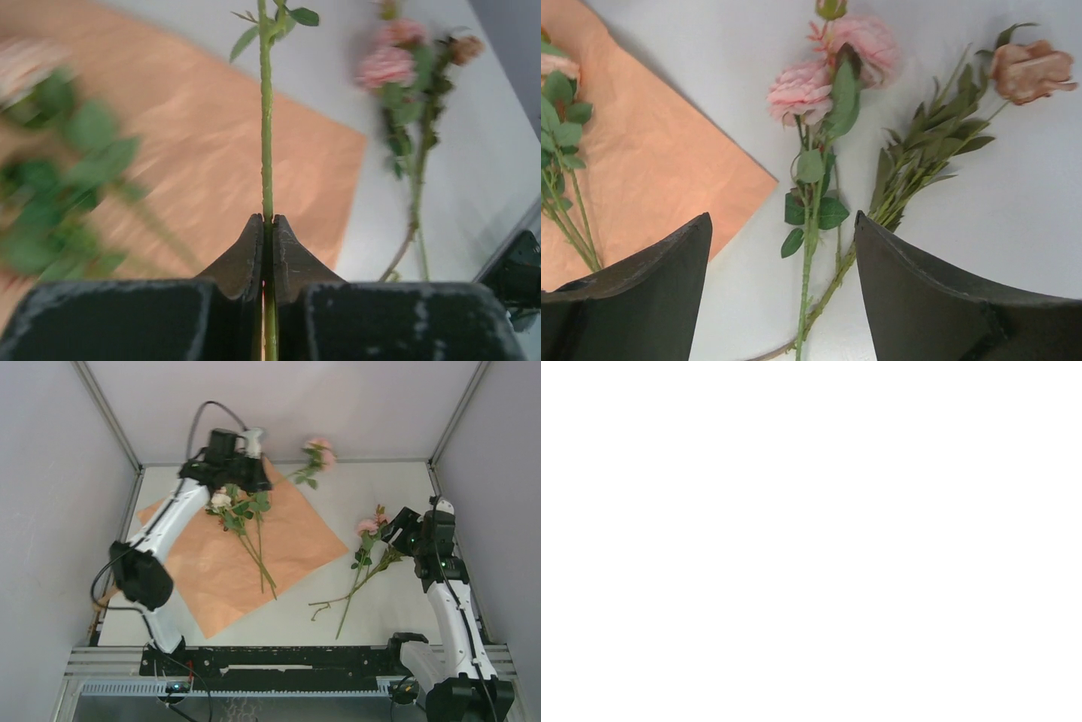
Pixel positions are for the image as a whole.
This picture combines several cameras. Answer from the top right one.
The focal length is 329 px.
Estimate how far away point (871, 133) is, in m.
0.312
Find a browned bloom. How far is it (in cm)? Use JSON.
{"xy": [1031, 70], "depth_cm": 24.0}
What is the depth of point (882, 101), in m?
0.309
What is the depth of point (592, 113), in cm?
47.9
